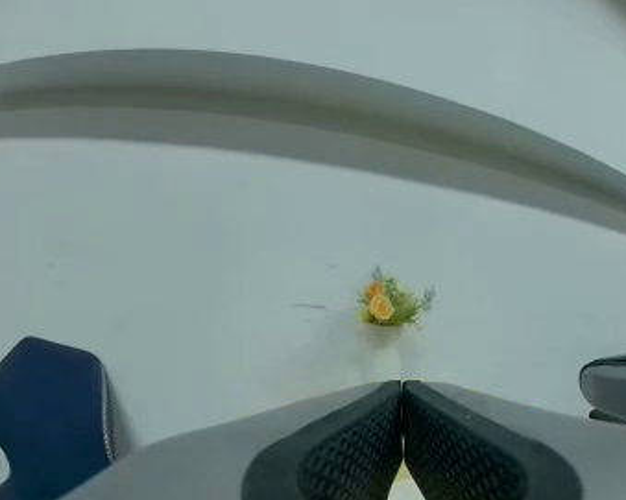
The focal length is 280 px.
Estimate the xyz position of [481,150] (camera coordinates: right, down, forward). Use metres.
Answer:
(0.510, -0.323, 0.732)

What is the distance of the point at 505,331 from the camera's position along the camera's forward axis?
2.207 ft

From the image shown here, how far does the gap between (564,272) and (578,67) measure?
0.803 m

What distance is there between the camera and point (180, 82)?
675 mm

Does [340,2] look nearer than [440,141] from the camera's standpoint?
Yes

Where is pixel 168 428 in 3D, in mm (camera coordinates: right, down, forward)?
(-382, 434, 634)

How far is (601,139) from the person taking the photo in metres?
0.579

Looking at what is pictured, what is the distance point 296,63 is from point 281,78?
0.070m

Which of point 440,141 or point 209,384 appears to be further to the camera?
point 440,141

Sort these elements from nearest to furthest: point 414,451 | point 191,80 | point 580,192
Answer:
point 414,451 < point 191,80 < point 580,192

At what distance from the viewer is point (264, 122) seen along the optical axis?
715 millimetres

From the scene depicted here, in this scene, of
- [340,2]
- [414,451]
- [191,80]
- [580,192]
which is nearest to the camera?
[414,451]

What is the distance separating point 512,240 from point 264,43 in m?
0.860

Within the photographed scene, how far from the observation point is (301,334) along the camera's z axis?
2.178 feet

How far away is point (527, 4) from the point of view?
619mm

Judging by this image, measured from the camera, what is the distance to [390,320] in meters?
0.512

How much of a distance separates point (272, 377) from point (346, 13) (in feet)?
2.955

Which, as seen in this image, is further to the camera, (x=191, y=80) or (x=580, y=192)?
(x=580, y=192)

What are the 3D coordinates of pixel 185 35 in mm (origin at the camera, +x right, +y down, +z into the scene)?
(-319, -473, 552)

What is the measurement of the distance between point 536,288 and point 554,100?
24.60 inches

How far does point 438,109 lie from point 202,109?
0.619 m

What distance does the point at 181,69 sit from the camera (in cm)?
62.1

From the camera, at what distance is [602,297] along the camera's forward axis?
0.694 meters
